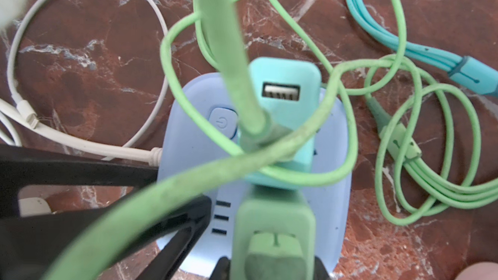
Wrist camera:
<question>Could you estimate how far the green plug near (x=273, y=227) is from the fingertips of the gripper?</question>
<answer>roughly 1 in</answer>
